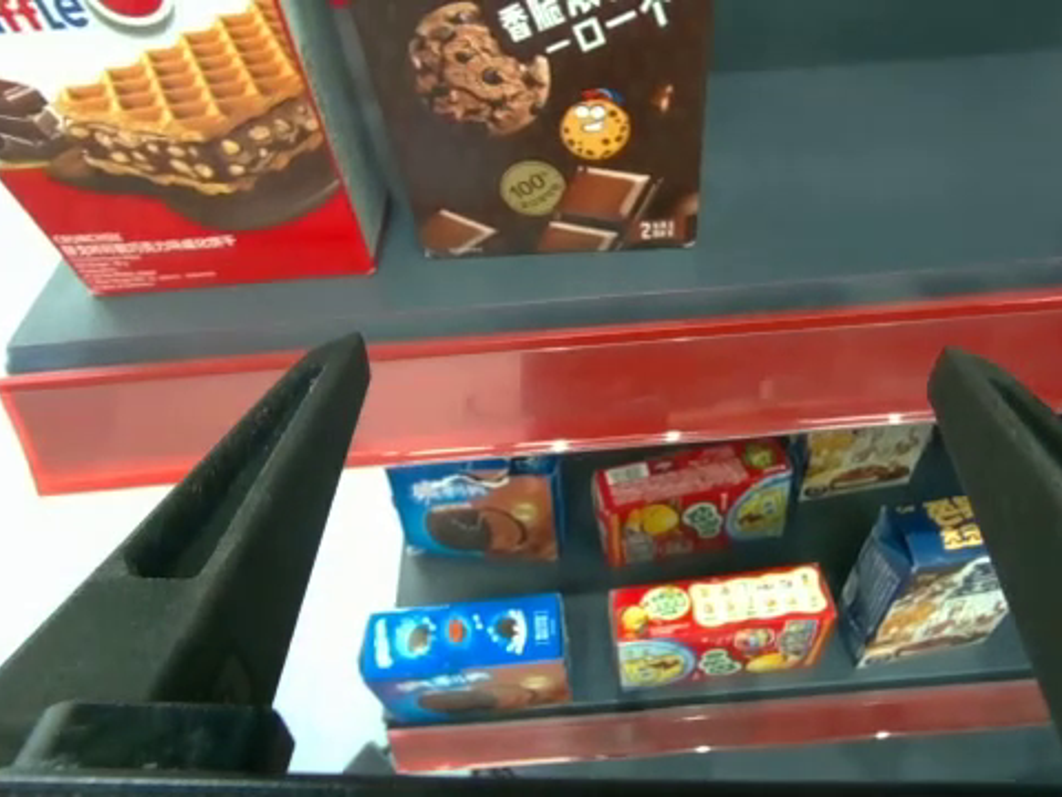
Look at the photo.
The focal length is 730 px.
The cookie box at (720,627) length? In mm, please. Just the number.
142
